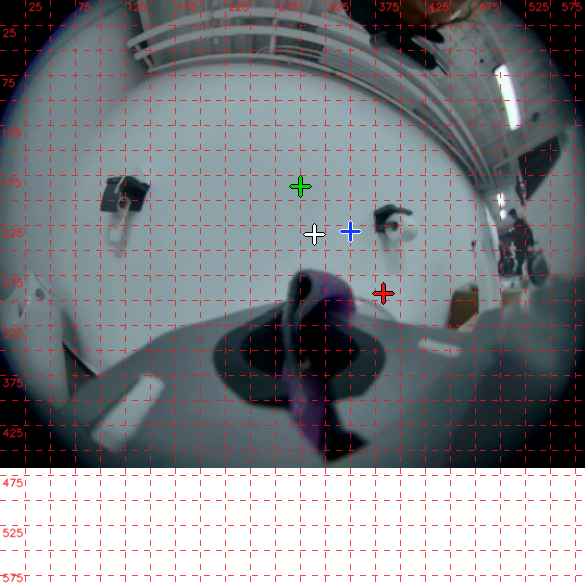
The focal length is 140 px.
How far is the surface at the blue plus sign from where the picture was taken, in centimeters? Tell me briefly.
About 50.3 cm.
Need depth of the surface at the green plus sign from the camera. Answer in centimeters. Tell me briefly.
49.5 cm.
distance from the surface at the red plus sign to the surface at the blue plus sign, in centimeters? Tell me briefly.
Close to 29.9 cm.
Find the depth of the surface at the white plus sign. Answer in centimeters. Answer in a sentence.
The surface at the white plus sign sits about 46.9 cm away.
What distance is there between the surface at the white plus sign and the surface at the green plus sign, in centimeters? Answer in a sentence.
I get 18.6 cm.
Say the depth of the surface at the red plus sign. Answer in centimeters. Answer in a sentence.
I'd estimate 48.2 cm.
